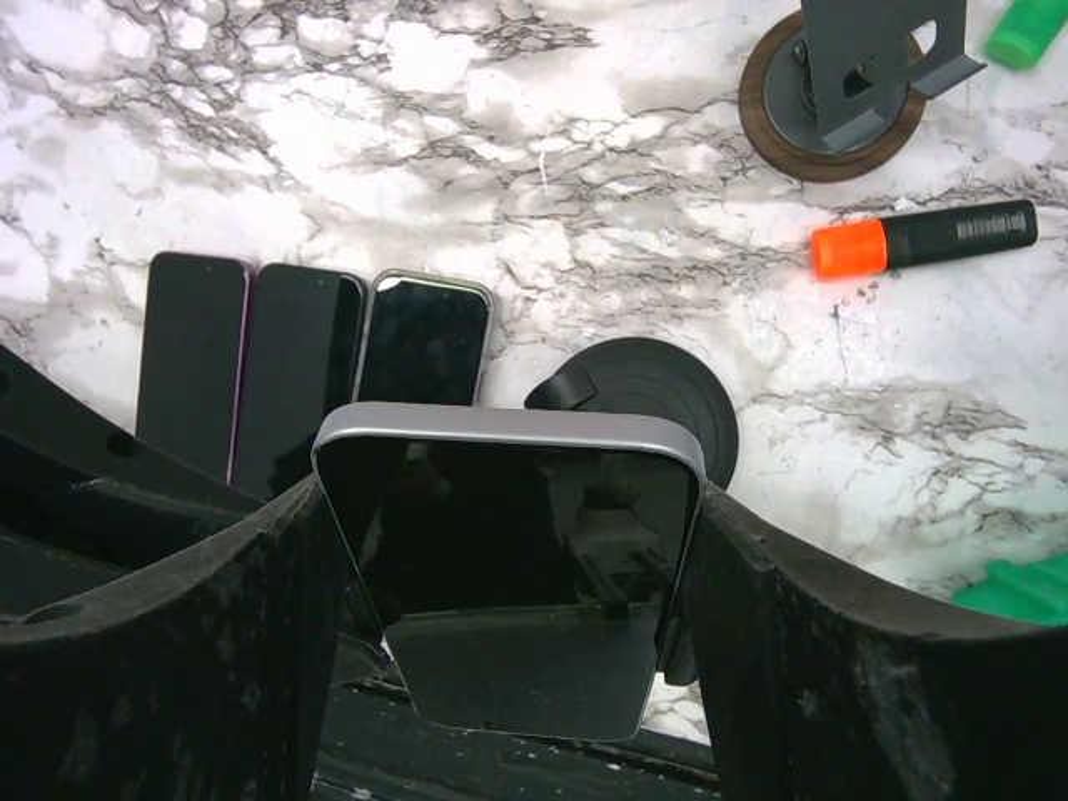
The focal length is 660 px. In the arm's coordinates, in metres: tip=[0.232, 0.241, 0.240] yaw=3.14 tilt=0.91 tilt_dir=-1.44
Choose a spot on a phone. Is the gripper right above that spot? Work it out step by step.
Phone: pixel (197, 292)
Going straight down, the gripper lands at: (513, 491)
Offset right in the image ≈ -0.242 m
Offset up in the image ≈ 0.101 m
Image right, in the arm's axes = (cos(yaw), sin(yaw)) = (cos(3.14), sin(3.14)) = (-1.000, 0.002)
Image up, in the arm's axes = (-sin(yaw), cos(yaw)) = (-0.002, -1.000)
Move = offset right × image right + offset up × image up = -0.242 × (-1.000, 0.002) + 0.101 × (-0.002, -1.000) = (0.242, -0.101) m
Goal = tip + move = (0.232, 0.241) + (0.242, -0.101) = (0.474, 0.140) m
Distance to move = √(0.242² + (-0.101)²) = 0.262 m
Lined up (within 0.02 m)? 0.262 ≥ 0.02, so no
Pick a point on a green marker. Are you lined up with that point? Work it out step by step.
Green marker: pixel (1028, 32)
Going straight down, the gripper lands at: (513, 491)
Offset right in the image ≈ 0.217 m
Offset up in the image ≈ 0.202 m
Image right, in the arm's axes = (cos(yaw), sin(yaw)) = (cos(3.14), sin(3.14)) = (-1.000, 0.002)
Image up, in the arm's axes = (-sin(yaw), cos(yaw)) = (-0.002, -1.000)
Move = offset right × image right + offset up × image up = 0.217 × (-1.000, 0.002) + 0.202 × (-0.002, -1.000) = (-0.217, -0.202) m
Goal = tip + move = (0.232, 0.241) + (-0.217, -0.202) = (0.015, 0.039) m
Distance to move = √((-0.217)² + (-0.202)²) = 0.296 m
Lined up (within 0.02 m)? 0.296 ≥ 0.02, so no
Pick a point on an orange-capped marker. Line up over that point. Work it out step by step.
Orange-capped marker: pixel (858, 249)
Going straight down, the gripper lands at: (513, 491)
Offset right in the image ≈ 0.136 m
Offset up in the image ≈ 0.101 m
Image right, in the arm's axes = (cos(yaw), sin(yaw)) = (cos(3.14), sin(3.14)) = (-1.000, 0.002)
Image up, in the arm's axes = (-sin(yaw), cos(yaw)) = (-0.002, -1.000)
Move = offset right × image right + offset up × image up = 0.136 × (-1.000, 0.002) + 0.101 × (-0.002, -1.000) = (-0.136, -0.101) m
Goal = tip + move = (0.232, 0.241) + (-0.136, -0.101) = (0.096, 0.140) m
Distance to move = √((-0.136)² + (-0.101)²) = 0.169 m
Lined up to begin with (within 0.02 m)? 0.169 ≥ 0.02, so no
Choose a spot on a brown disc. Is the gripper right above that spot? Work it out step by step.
Brown disc: pixel (806, 166)
Going straight down, the gripper lands at: (513, 491)
Offset right in the image ≈ 0.114 m
Offset up in the image ≈ 0.149 m
Image right, in the arm's axes = (cos(yaw), sin(yaw)) = (cos(3.14), sin(3.14)) = (-1.000, 0.002)
Image up, in the arm's axes = (-sin(yaw), cos(yaw)) = (-0.002, -1.000)
Move = offset right × image right + offset up × image up = 0.114 × (-1.000, 0.002) + 0.149 × (-0.002, -1.000) = (-0.114, -0.149) m
Goal = tip + move = (0.232, 0.241) + (-0.114, -0.149) = (0.118, 0.092) m
Distance to move = √((-0.114)² + (-0.149)²) = 0.188 m
Lined up (within 0.02 m)? 0.188 ≥ 0.02, so no
